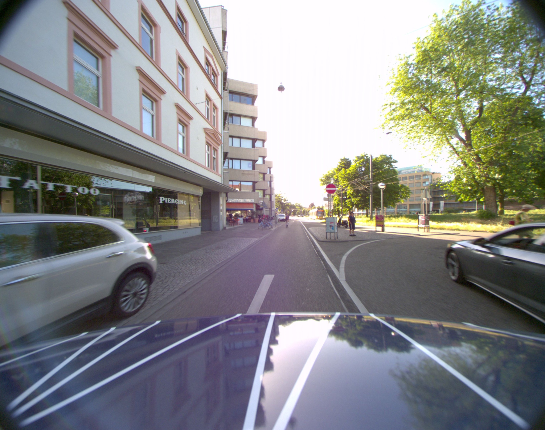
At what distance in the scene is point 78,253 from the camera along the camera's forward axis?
2681 millimetres

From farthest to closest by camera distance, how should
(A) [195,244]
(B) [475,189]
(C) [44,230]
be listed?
(B) [475,189], (A) [195,244], (C) [44,230]

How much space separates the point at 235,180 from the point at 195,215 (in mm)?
21145

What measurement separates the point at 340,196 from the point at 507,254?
45.3m

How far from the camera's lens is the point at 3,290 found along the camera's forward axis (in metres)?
1.71

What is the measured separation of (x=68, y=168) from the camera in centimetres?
572

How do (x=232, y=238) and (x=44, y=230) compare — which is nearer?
(x=44, y=230)

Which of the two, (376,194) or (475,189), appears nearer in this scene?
(475,189)

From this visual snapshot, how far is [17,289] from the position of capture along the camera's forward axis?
5.88 feet

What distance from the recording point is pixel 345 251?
328 inches

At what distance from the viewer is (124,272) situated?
284 centimetres

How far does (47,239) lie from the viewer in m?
2.17

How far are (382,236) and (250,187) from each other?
85.3 feet

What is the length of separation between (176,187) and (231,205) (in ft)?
72.9

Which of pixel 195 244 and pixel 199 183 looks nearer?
pixel 195 244

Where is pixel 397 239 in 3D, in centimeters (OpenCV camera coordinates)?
(715, 130, 1104)

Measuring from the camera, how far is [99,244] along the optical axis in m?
2.71

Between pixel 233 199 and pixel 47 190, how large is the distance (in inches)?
1096

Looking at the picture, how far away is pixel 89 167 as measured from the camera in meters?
6.28

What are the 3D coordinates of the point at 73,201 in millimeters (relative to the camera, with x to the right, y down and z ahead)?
(-10887, -863, 10402)

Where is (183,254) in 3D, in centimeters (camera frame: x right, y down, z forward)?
(-377, 157, 805)

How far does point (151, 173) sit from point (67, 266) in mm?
7968

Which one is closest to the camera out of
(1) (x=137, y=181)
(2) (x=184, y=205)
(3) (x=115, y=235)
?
(3) (x=115, y=235)
